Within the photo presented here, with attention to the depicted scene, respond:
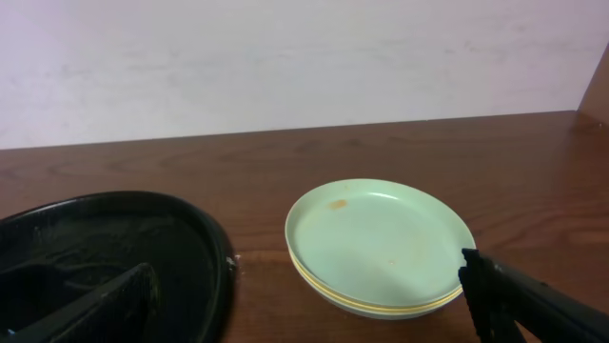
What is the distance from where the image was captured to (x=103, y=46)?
529 millimetres

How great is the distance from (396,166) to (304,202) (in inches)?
7.46

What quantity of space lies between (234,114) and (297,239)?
352 mm

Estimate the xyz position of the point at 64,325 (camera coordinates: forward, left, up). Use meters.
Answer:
(0.061, 0.048, -0.031)

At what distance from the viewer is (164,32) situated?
0.52 m

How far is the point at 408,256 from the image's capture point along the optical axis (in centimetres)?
31.0

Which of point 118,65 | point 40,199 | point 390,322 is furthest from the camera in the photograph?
point 118,65

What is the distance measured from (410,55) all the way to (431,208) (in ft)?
1.08

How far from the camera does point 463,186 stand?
421mm

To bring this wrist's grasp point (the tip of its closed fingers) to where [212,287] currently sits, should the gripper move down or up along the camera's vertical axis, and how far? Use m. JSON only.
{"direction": "down", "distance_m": 0.074}

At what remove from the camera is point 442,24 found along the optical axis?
536 mm

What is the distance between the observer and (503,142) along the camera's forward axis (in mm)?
526

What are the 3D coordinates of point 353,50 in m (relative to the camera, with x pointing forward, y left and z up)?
(0.554, -0.093, 0.214)

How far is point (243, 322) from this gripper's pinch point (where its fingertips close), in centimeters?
20.2

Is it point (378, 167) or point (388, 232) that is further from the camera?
point (378, 167)

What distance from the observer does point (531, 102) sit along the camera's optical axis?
0.62 metres

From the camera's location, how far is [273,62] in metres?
0.56

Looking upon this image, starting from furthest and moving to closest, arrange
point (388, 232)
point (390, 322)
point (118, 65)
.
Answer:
point (118, 65) → point (388, 232) → point (390, 322)

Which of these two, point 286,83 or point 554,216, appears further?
point 286,83

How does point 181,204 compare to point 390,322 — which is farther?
point 181,204

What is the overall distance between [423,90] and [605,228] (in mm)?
354

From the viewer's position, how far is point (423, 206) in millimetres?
361

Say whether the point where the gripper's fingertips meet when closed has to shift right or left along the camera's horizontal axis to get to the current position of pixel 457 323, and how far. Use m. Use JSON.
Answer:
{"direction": "right", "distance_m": 0.128}

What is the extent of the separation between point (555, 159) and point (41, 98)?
0.89 m

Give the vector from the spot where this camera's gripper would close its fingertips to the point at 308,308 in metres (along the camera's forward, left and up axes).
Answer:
(0.178, -0.006, -0.087)

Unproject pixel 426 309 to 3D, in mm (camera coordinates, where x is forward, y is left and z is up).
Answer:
(246, -100, -111)

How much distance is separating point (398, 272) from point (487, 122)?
45.3cm
